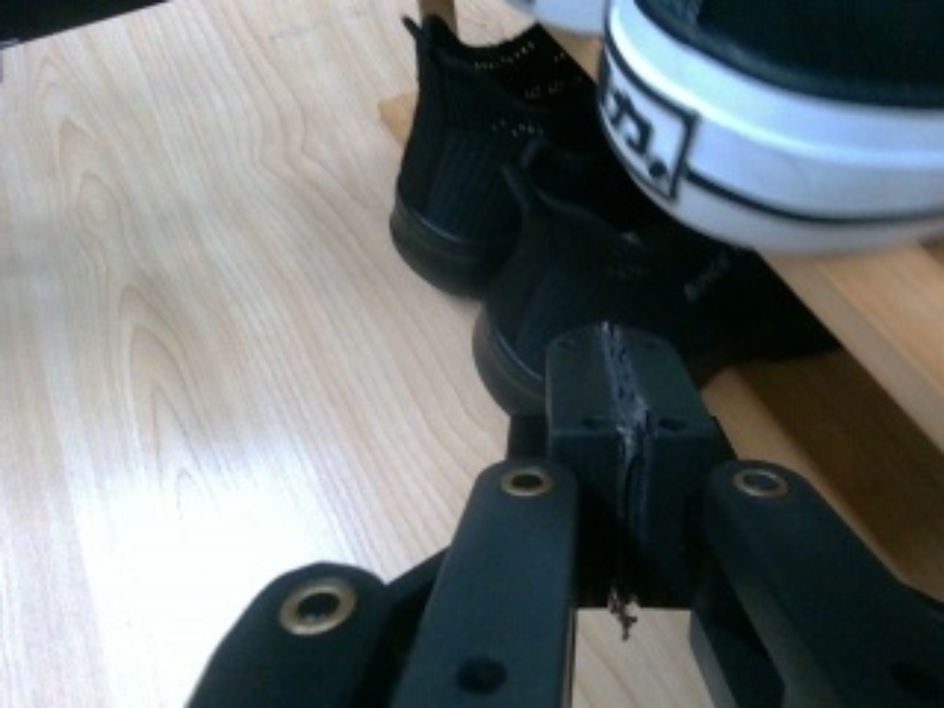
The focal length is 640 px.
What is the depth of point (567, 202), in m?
0.209
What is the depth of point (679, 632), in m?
0.259
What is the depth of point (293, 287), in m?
0.343
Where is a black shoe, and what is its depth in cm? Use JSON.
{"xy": [470, 116], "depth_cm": 25.1}
